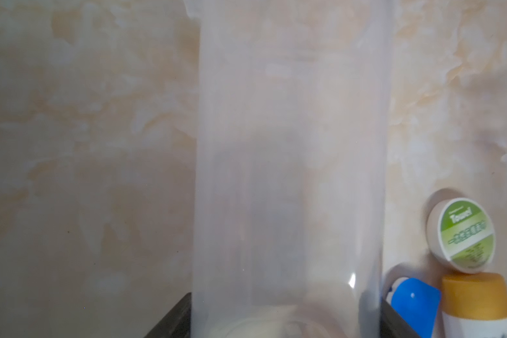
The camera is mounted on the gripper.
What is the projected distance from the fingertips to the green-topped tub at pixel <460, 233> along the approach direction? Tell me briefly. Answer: The green-topped tub at pixel <460, 233> is 5.1 centimetres ahead.
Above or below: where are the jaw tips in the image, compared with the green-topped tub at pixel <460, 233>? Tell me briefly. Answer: In the image, the jaw tips are below the green-topped tub at pixel <460, 233>.
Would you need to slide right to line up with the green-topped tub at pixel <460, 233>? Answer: Yes
